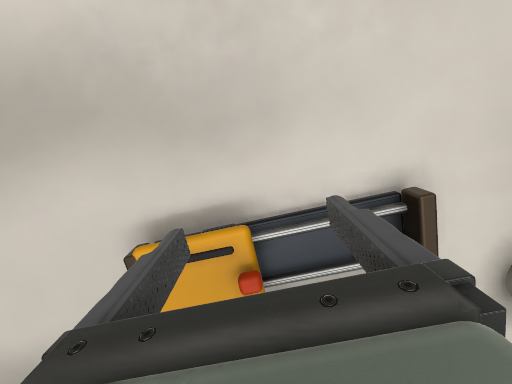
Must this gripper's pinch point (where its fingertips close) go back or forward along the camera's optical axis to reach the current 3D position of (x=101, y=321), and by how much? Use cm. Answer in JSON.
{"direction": "back", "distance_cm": 9.0}

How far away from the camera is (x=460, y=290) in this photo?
0.070 metres

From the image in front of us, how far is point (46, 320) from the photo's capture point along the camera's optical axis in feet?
1.076

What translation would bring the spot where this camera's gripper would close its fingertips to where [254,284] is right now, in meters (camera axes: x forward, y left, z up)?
(0.051, 0.002, -0.064)

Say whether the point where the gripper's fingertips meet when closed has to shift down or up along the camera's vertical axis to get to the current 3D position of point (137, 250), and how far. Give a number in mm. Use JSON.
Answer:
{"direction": "down", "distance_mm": 35}

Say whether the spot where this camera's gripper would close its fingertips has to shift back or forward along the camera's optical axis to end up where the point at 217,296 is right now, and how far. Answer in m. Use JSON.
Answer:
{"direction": "forward", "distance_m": 0.078}

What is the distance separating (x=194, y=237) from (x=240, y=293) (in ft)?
0.262

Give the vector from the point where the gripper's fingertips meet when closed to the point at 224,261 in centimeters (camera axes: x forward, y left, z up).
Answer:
(6.7, 3.3, -4.6)

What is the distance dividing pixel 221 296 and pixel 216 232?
7.4 cm

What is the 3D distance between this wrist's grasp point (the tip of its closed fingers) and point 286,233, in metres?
0.091

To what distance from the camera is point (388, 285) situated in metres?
0.063

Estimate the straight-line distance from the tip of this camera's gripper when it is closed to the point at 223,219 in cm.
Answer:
11.4

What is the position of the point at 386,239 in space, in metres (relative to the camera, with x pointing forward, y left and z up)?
(0.103, -0.057, -0.021)

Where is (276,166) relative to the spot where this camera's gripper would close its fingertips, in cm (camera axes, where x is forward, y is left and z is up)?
(9.1, -2.3, 5.6)

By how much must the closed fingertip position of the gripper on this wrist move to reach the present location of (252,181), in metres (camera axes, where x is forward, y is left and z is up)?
(0.095, 0.004, 0.039)

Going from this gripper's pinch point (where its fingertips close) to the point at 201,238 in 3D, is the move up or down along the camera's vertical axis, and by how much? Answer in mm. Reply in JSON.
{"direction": "down", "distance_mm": 21}

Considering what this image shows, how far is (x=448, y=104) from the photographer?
0.844 ft

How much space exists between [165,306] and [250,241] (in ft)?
0.402

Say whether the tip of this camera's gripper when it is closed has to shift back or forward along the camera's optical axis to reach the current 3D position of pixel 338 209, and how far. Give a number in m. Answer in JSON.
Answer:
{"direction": "back", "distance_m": 0.034}

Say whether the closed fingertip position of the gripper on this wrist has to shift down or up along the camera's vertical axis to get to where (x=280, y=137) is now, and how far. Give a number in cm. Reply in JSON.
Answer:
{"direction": "up", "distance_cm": 8.8}
